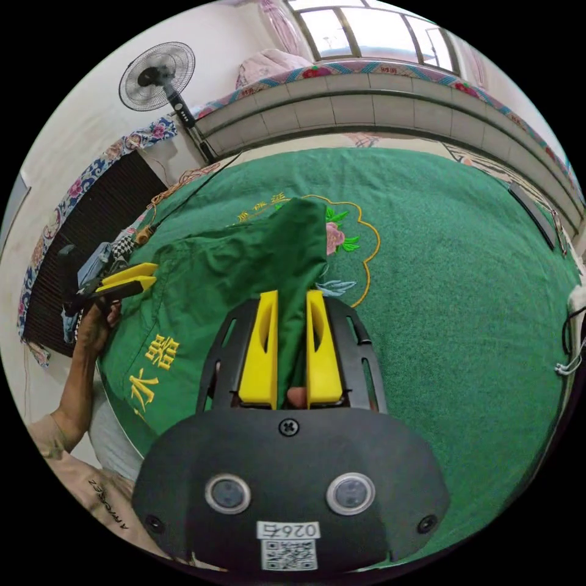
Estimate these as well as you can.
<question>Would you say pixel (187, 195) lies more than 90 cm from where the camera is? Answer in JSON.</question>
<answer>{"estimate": false}</answer>
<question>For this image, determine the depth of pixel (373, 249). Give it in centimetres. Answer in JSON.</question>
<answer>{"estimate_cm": 19.8}</answer>
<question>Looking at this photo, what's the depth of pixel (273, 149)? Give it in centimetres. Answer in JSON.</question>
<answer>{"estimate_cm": 51.5}</answer>
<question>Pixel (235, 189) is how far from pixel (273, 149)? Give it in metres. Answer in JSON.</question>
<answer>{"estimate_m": 0.311}</answer>
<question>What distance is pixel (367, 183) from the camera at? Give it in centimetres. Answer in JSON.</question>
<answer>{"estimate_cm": 26.1}</answer>
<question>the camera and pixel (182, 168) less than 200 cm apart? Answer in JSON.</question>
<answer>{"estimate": true}</answer>
